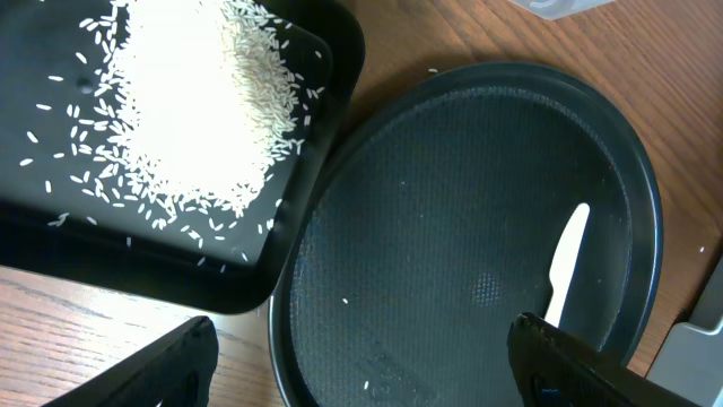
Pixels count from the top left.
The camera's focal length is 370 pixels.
Please report the distance between the lens and the black tray located at (79, 252). Give it in centimetres. Answer: 21 cm.
Is the black tray located at (79, 252) left or right of the gripper, and by how much? Give it in centimetres. Answer: Left: 16 cm.
